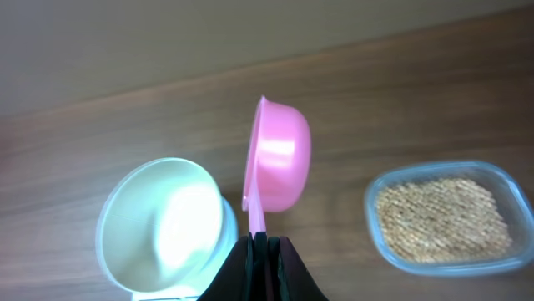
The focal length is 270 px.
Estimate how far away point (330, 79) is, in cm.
49.8
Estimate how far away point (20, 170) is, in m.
0.572
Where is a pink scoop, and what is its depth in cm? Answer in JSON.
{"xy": [280, 141], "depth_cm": 12.0}
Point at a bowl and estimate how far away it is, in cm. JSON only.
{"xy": [481, 171], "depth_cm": 31.7}
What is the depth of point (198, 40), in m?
0.495
